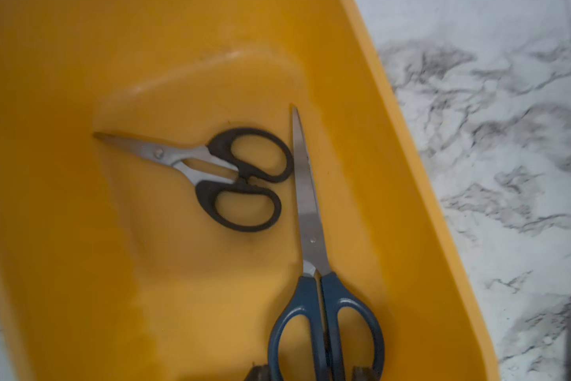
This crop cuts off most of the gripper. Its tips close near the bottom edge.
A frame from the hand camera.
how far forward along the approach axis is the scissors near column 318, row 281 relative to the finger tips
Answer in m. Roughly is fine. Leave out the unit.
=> 0.07
